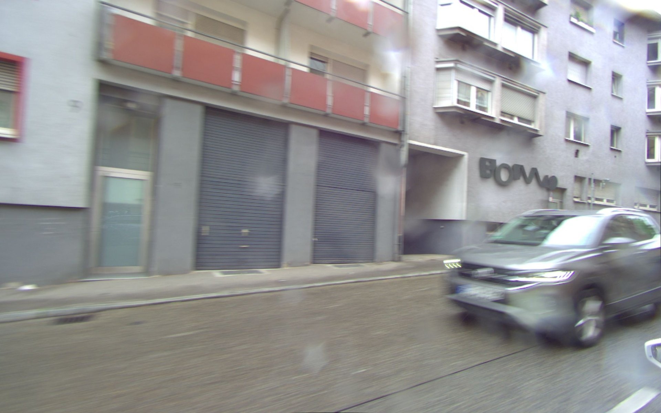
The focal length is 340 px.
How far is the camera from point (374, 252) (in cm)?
1094

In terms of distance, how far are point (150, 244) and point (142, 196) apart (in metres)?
1.33

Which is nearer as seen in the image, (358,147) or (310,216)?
(310,216)

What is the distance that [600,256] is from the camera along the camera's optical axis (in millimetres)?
3996

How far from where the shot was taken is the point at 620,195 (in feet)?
59.4

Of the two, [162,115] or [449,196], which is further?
[449,196]

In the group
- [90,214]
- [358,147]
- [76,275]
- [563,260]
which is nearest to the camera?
[563,260]

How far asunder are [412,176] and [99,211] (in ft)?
38.4

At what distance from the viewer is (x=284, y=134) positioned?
948 cm

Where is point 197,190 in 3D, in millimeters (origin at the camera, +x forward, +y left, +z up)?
(8241, 3301, 426)

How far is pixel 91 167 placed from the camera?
25.1 feet

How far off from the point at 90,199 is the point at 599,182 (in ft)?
71.7

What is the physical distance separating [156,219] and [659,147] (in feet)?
88.8

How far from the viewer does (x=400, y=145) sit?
37.6 feet

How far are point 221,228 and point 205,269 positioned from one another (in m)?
1.06

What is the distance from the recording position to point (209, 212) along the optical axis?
8.41m

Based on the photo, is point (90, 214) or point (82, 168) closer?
point (82, 168)

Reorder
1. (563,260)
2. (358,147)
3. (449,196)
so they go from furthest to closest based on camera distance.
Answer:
(449,196)
(358,147)
(563,260)

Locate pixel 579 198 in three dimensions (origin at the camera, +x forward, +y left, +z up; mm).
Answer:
(16394, -11929, 480)

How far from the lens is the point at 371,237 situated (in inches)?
432

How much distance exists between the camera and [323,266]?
940 centimetres

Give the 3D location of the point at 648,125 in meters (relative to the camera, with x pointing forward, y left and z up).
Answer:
(19.27, -17.96, 4.57)

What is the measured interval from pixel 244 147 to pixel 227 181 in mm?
1006
